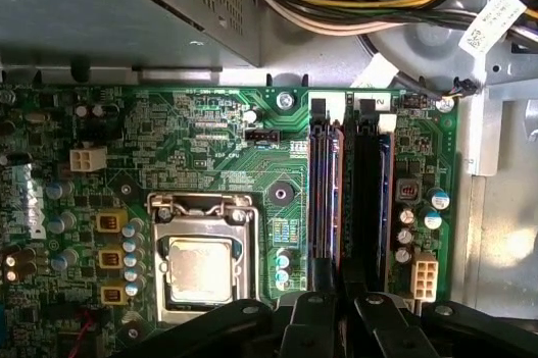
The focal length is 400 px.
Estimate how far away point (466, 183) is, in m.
0.197
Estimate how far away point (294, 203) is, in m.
0.191
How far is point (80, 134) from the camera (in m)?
0.190
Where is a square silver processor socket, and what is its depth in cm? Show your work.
Pixel: (199, 274)
Edge pixels: (168, 270), (232, 270)
Size in pixels = 232 - 168 = 64 px
True size: about 3.1 cm
Depth = focal length * true size / size in pixels = 400 * 3.1 / 64 = 19.4 cm
